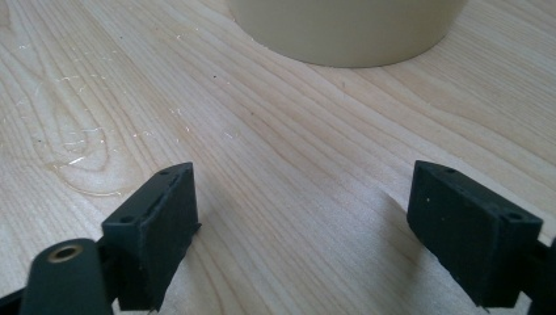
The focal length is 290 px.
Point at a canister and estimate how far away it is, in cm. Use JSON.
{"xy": [348, 30], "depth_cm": 12.1}
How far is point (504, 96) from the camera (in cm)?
13.0
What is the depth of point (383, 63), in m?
0.14
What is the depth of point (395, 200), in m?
0.11
